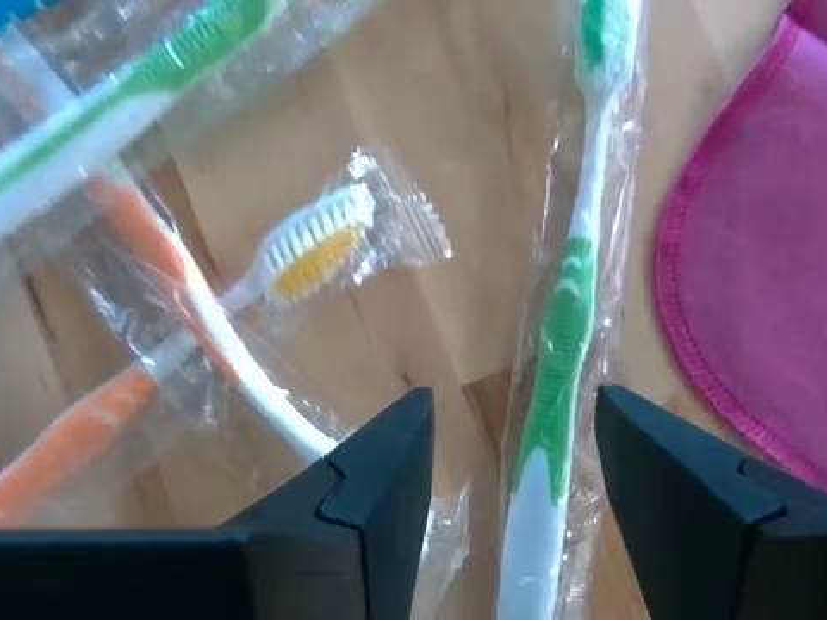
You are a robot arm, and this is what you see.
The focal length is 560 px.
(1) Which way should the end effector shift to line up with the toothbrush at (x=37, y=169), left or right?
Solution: left
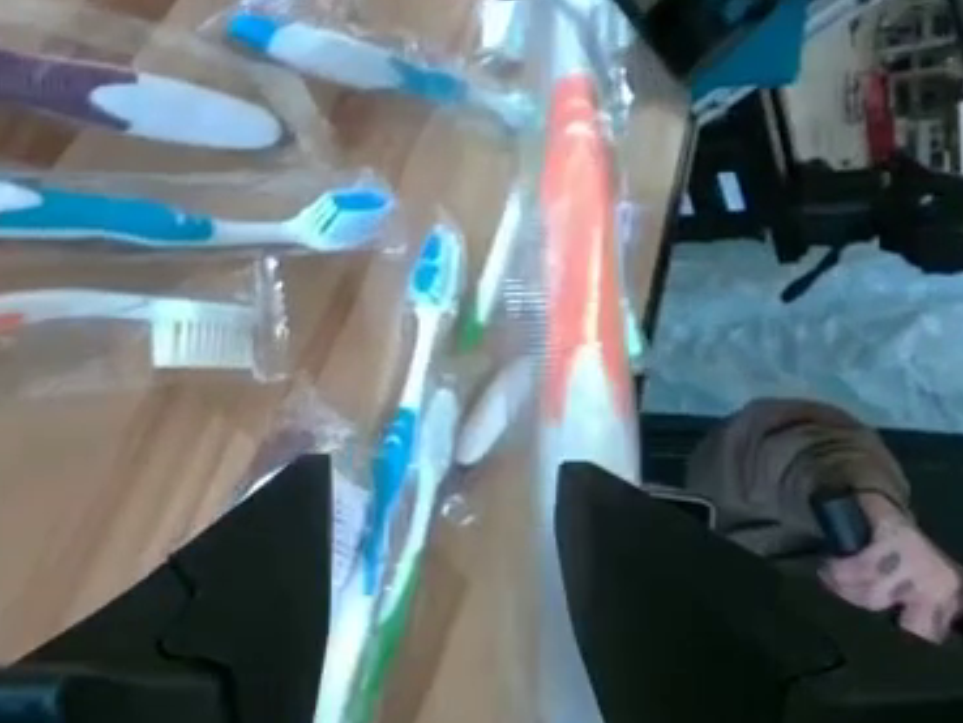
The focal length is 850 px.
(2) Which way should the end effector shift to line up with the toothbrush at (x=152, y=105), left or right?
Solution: left
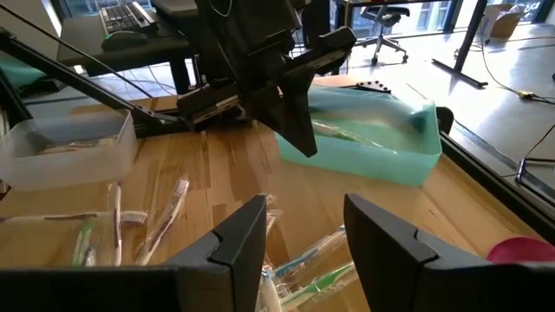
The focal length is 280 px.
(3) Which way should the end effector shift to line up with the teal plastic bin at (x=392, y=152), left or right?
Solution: right
